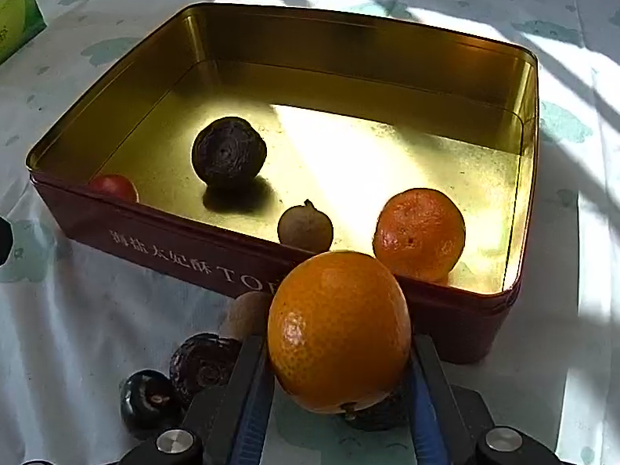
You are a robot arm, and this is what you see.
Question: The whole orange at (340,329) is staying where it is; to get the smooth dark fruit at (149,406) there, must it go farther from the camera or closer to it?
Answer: Closer.

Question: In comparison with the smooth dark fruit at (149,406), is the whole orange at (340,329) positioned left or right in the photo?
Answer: Right.

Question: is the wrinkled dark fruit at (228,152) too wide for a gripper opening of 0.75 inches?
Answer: Yes.

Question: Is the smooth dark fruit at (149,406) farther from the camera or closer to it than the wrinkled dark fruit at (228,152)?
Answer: Closer.

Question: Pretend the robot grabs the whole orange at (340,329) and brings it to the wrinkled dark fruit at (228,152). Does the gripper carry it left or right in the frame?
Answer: Left.

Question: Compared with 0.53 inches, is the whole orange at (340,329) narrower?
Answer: No.

